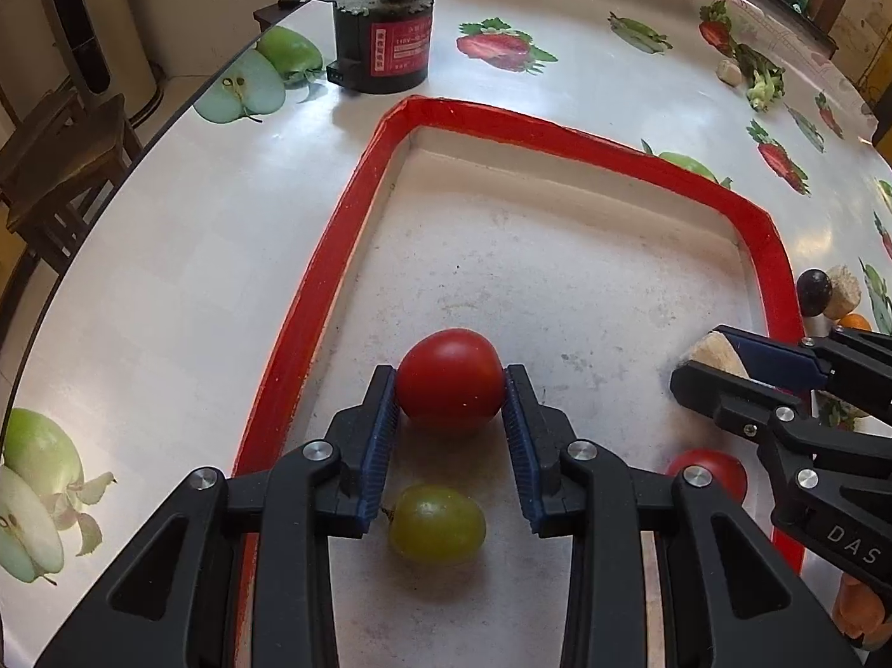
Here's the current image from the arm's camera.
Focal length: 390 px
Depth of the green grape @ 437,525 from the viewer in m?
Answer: 0.089 m
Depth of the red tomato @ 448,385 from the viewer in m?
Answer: 0.106 m
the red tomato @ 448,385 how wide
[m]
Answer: 0.031 m
